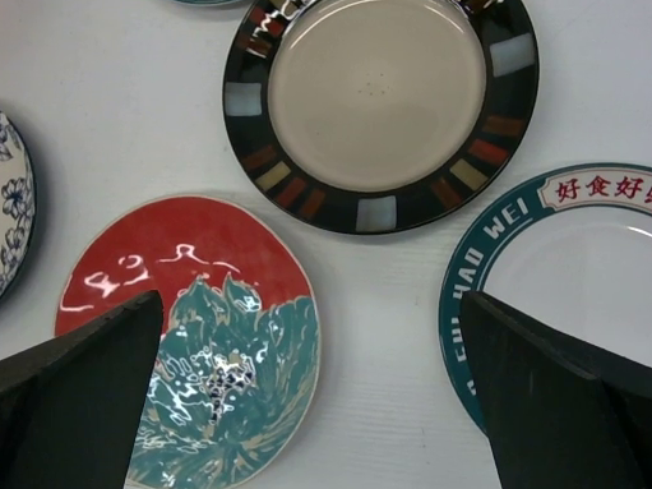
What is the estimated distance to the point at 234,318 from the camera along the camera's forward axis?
14.63 inches

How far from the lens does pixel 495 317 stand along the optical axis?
0.403 ft

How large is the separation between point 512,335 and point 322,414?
26.7 centimetres

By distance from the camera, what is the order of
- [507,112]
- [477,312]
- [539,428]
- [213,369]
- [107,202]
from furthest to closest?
1. [107,202]
2. [213,369]
3. [507,112]
4. [477,312]
5. [539,428]

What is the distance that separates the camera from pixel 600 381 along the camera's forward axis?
0.268 feet

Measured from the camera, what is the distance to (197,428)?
36.7cm

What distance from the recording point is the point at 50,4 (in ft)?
1.477

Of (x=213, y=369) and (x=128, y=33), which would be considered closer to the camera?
(x=213, y=369)

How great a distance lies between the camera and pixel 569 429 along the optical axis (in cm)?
8.9

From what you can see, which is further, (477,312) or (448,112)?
(448,112)

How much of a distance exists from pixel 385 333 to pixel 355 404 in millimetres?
53

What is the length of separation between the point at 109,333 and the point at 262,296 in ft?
0.838

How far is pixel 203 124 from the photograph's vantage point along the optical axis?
400 millimetres

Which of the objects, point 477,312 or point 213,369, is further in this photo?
point 213,369

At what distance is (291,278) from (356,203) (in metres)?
0.069

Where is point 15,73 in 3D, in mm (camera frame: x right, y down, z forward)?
(-289, -159, 451)

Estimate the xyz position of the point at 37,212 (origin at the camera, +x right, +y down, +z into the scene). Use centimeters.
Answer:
(-25.2, -2.8, 42.8)

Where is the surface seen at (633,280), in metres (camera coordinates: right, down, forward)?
(0.193, 0.022, 0.318)

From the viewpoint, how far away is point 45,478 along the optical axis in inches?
3.37

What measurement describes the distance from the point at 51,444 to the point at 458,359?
27.7 cm

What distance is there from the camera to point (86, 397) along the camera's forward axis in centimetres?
10.0

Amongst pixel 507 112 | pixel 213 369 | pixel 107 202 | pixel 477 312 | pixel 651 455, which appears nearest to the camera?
pixel 651 455

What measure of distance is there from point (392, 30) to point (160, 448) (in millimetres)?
355
